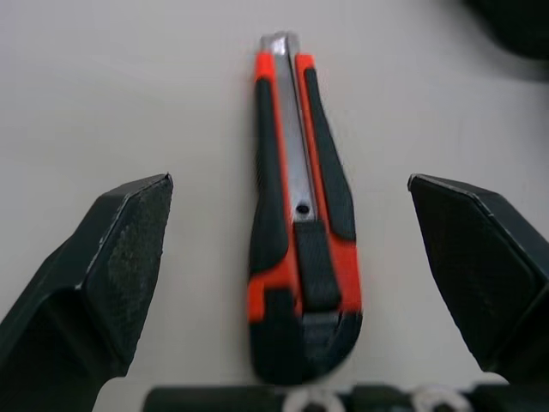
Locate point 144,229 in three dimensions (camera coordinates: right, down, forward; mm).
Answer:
(-30, 6, 76)

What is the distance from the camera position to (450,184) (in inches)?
3.19

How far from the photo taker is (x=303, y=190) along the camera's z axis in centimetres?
13.4

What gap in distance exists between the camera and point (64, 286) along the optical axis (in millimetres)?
54

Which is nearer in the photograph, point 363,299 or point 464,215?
point 464,215

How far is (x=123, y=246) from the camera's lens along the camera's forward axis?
0.216 feet

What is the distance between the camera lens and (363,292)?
12.2 centimetres

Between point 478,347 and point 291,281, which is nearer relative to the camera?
point 478,347

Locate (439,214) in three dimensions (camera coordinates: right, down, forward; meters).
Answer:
(0.040, 0.002, 0.082)

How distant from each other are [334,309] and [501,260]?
0.058 metres

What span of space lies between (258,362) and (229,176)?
7.4 centimetres

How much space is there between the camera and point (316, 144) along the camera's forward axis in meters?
0.144

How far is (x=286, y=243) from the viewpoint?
119 mm

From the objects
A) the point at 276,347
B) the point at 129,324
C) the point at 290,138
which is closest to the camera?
the point at 129,324

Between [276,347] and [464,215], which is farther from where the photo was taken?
[276,347]

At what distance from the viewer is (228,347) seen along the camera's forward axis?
109mm

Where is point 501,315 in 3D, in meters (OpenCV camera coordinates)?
(0.042, 0.021, 0.062)

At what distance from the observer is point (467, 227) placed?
0.071m

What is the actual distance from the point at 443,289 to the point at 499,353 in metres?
0.019

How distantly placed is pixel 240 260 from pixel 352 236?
4.2 cm

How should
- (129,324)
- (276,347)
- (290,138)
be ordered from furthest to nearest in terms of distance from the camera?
(290,138) → (276,347) → (129,324)

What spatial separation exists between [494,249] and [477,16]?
202 mm
